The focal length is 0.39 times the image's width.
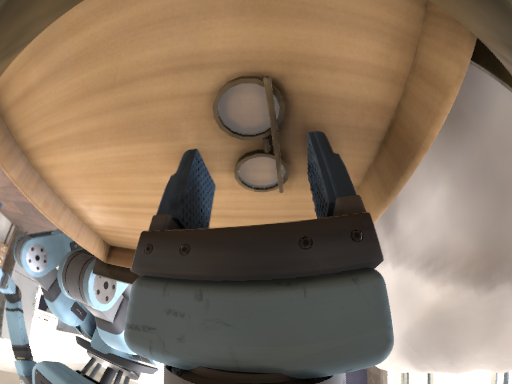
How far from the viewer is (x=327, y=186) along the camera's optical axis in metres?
0.08

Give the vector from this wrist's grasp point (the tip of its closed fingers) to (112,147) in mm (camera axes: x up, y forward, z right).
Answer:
(17, 4, -122)

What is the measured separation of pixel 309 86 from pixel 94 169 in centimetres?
20.6

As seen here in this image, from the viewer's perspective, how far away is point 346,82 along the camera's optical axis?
0.10 meters

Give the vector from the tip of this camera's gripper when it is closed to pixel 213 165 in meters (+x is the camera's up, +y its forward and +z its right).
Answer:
(0.001, 0.024, -0.034)

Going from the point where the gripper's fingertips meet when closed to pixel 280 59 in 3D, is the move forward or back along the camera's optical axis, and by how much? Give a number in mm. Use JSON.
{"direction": "back", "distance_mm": 39}

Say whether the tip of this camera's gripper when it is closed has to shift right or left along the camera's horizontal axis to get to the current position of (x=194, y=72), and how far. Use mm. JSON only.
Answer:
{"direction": "left", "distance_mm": 35}

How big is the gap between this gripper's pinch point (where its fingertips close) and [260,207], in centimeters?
7.8

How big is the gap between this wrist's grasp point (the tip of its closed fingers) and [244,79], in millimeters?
54

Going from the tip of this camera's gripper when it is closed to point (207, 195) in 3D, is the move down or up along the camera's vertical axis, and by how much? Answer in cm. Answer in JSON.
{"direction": "down", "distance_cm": 2.3}

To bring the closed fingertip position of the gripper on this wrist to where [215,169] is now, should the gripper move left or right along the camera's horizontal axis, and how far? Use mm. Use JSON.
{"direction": "left", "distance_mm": 33}

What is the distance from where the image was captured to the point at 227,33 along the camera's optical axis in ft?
0.26

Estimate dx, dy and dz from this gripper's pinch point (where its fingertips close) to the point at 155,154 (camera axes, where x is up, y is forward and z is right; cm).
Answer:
(1.0, 1.4, -8.1)

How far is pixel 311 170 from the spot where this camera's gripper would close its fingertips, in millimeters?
37

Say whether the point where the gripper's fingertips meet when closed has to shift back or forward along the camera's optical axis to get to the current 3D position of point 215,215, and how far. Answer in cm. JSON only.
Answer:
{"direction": "forward", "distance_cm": 8.2}

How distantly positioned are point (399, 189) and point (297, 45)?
117 millimetres

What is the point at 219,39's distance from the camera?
0.266 ft

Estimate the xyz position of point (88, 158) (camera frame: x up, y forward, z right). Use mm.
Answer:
(32, 141, -162)

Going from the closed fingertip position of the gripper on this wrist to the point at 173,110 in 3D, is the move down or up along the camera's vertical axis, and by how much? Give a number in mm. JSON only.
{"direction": "up", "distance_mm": 33}

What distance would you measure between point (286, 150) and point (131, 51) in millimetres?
126
